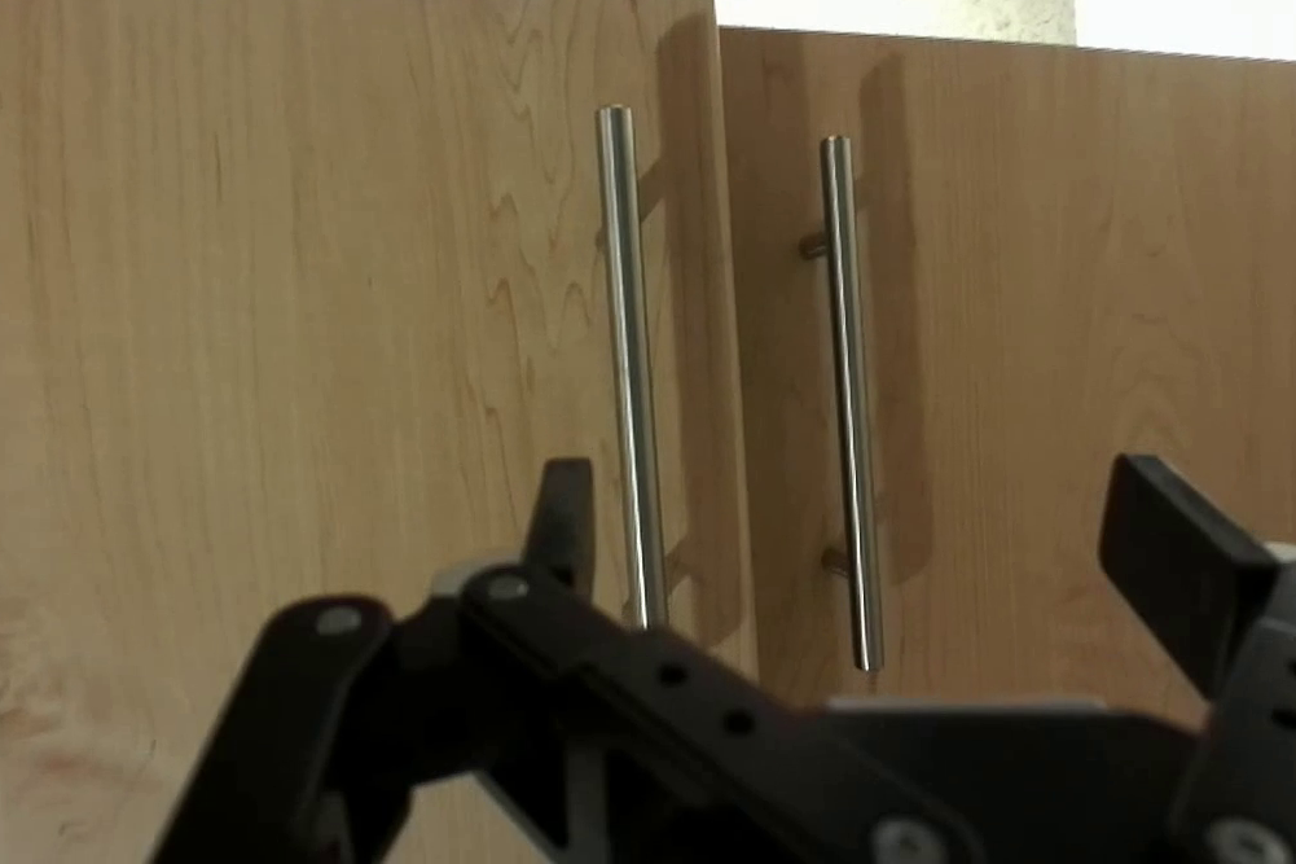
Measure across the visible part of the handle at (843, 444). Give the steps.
True span ≈ 20.2 cm
Opposite edges: (822, 142), (860, 668)
Span in pixels = √((860 - 822)² + (668 - 142)²) = 527 px
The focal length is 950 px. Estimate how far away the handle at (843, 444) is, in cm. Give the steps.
Depth = focal length × true span / span in pixels = 950 × 20.2 / 527 = 36.4 cm
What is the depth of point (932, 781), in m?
0.09
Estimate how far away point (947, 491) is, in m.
0.41
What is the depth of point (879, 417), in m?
0.40
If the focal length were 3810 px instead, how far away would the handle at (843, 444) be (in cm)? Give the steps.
Depth = focal length × true span / span in pixels = 3810 × 20.2 / 527 = 146.0 cm
